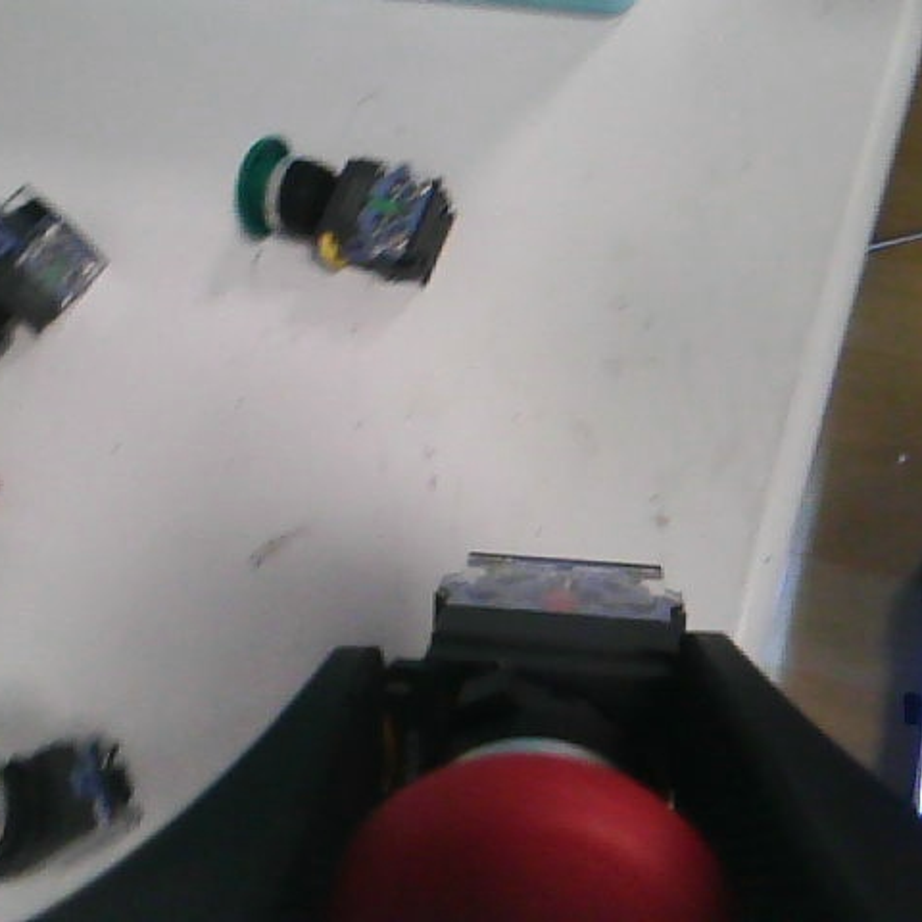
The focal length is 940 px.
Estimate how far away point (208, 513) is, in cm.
35.3
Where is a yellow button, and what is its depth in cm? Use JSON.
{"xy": [10, 817], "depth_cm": 27.4}
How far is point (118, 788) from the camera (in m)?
0.318
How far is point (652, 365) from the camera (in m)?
0.340
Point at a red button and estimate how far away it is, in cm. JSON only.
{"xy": [529, 853], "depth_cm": 7.2}
